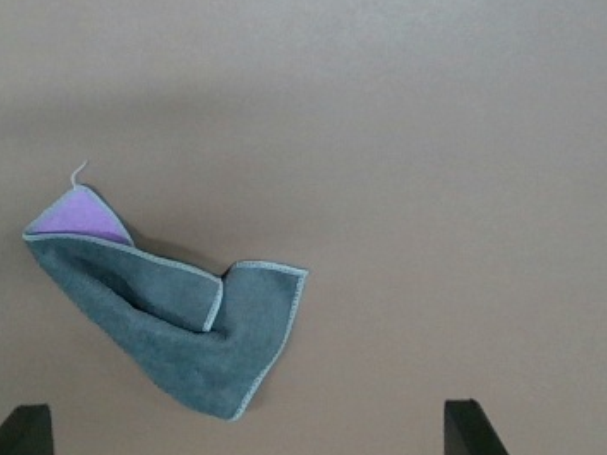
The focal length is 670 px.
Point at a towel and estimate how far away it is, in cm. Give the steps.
Position in the image: (163, 311)
Edge pixels: (28, 247), (280, 353)
Size in pixels = sqrt((280 - 28)**2 + (353 - 247)**2) = 273 px
Actual size ~ 22.4 cm
Distance from the camera = focal length * actual size / size in pixels = 670 * 22.4 / 273 = 55.0 cm
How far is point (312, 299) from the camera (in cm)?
56.7
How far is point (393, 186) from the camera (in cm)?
54.8
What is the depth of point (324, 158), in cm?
54.1
